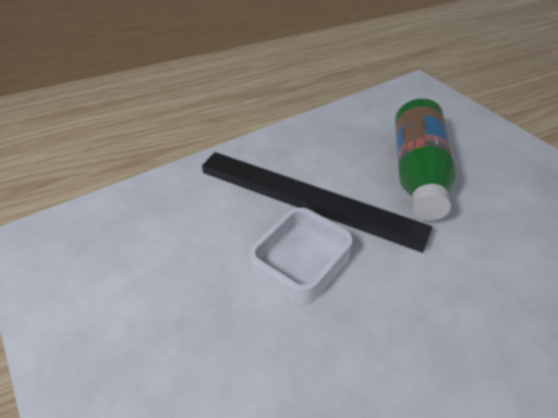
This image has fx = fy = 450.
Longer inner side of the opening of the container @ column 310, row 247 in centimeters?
approx. 6.2 cm
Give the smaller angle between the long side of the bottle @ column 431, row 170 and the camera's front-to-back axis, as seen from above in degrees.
approx. 8°
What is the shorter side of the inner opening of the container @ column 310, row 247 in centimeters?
approx. 5.2 cm
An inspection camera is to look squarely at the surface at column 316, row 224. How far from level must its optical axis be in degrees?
approx. 2°
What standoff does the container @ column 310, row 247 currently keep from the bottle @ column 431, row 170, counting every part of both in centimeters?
approx. 6.2 cm
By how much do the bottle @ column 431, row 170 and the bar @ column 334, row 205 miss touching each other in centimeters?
approx. 0.3 cm
